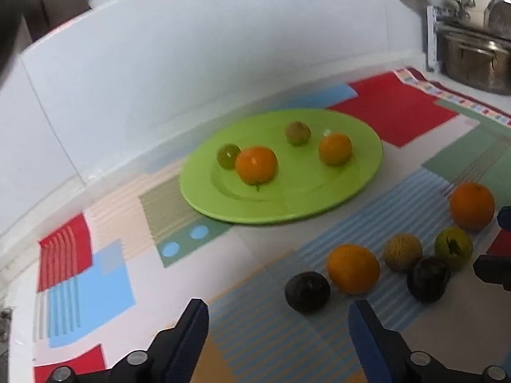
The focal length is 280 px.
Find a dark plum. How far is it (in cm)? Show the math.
Position in the image: (306, 291)
Endpoints: (285, 297), (330, 288)
Size in pixels = sqrt((330 - 285)**2 + (297 - 288)**2) = 46 px
Real size ~ 2.8 cm
Depth = focal length * real size / size in pixels = 280 * 2.8 / 46 = 17.0 cm
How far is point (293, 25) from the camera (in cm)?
32.6
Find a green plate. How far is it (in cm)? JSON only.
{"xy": [200, 193], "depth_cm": 26.1}
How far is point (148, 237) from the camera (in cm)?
25.8
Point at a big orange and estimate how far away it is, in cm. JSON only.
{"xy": [472, 205], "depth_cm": 17.4}
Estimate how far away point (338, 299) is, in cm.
17.7
